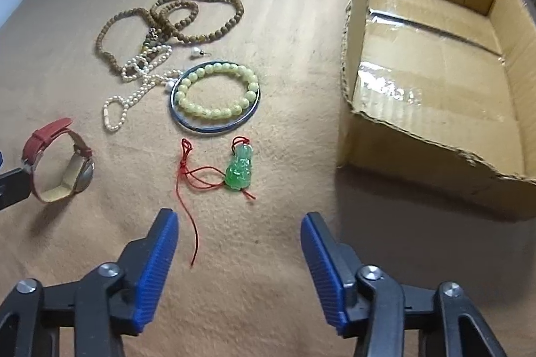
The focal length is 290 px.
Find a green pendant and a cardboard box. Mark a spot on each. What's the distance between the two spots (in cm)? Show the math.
Green pendant: pixel (239, 168), depth ≈ 18.3 cm
Cardboard box: pixel (457, 98), depth ≈ 17.6 cm
Offset in the image plane ≈ 17.7 cm
Depth offset = 18.3 - 17.6 = 0.7 cm
Total distance = √(offset in the image plane² + depth offset²) = √(17.7² + 0.7²) = 17.7 cm
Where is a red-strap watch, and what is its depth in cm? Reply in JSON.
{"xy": [77, 177], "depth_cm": 20.1}
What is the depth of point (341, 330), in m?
0.061
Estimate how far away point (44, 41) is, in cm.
33.0
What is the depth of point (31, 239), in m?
0.186
